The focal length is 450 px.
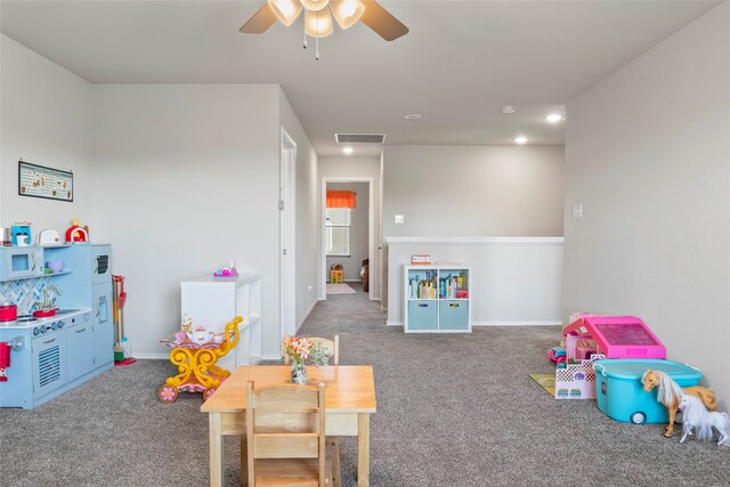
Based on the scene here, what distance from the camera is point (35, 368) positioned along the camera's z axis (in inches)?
120

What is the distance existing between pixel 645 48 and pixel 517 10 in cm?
127

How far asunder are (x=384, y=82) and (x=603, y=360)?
2.86 m

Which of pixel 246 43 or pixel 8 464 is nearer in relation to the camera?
pixel 8 464

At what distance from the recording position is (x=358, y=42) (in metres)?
3.23

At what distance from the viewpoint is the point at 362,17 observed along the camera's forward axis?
2.13 metres

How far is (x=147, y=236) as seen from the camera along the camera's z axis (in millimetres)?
4234

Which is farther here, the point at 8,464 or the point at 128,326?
the point at 128,326

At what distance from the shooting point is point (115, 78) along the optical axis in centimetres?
401

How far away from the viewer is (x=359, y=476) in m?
1.65

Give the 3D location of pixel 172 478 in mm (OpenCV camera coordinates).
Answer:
(-921, 1126, 2164)

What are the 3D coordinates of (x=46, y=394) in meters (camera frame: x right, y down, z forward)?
(-2.23, 1.05, 3.16)

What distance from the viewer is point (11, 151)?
324cm

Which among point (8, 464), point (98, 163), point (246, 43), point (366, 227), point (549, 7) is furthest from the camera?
point (366, 227)

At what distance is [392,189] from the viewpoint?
680cm

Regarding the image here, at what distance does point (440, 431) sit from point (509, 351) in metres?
2.09

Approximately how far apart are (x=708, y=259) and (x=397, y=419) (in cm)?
219

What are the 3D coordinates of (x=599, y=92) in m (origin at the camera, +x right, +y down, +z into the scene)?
(2.12, -1.36, 4.08)

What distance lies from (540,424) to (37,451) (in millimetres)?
2880

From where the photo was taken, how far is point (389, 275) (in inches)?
228

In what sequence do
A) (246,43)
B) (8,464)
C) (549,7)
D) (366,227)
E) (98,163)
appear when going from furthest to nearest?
1. (366,227)
2. (98,163)
3. (246,43)
4. (549,7)
5. (8,464)

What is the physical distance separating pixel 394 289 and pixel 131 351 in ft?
10.00

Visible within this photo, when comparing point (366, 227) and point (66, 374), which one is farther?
point (366, 227)
